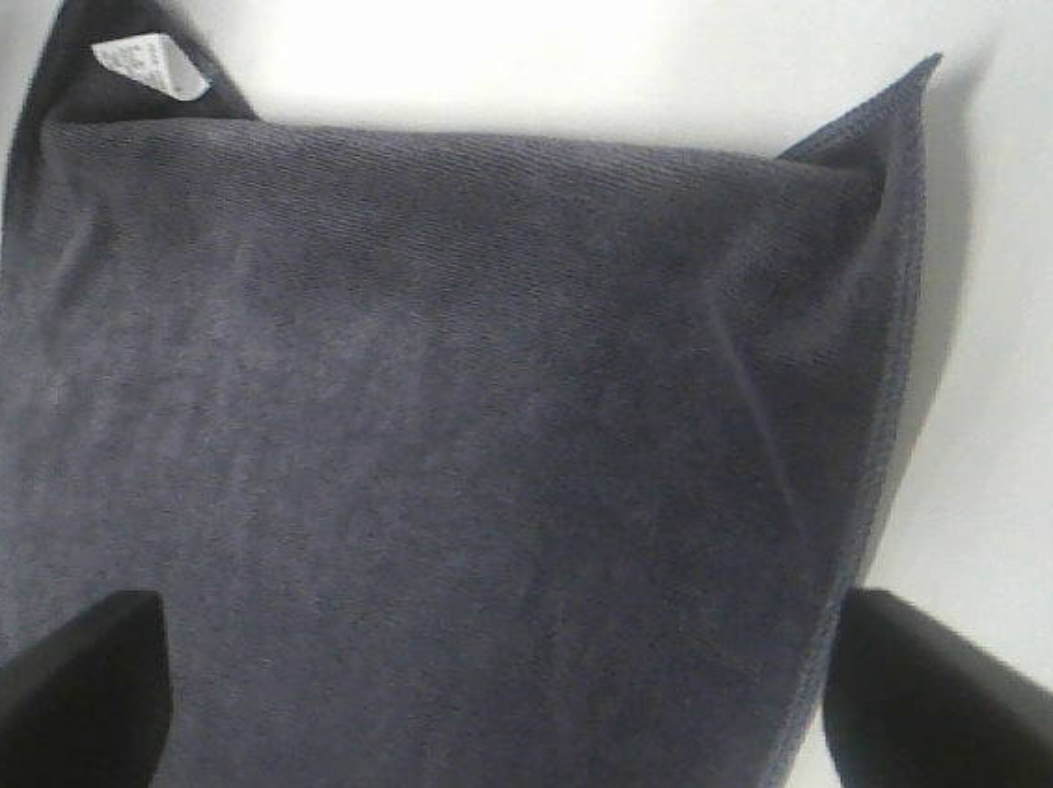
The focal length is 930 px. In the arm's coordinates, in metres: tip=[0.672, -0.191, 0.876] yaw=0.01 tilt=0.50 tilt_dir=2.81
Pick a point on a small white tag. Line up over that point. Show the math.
Small white tag: pixel (151, 60)
Spot straight below the gripper: (737, 436)
Error right in the picture ≈ -0.199 m
Error up in the picture ≈ 0.105 m
Picture right, in the arm's axes = (cos(yaw), sin(yaw)) = (cos(0.01), sin(0.01)) = (1.000, 0.010)
Picture up, in the arm's axes = (-sin(yaw), cos(yaw)) = (-0.010, 1.000)
Move = error right × picture right + error up × picture up = -0.199 × (1.000, 0.010) + 0.105 × (-0.010, 1.000) = (-0.200, 0.103) m
Target = tip + move = (0.672, -0.191) + (-0.200, 0.103) = (0.472, -0.088) m
Distance to move = √((-0.200)² + 0.103²) = 0.225 m
Lined up already (within 0.02 m)? 0.225 ≥ 0.02, so no
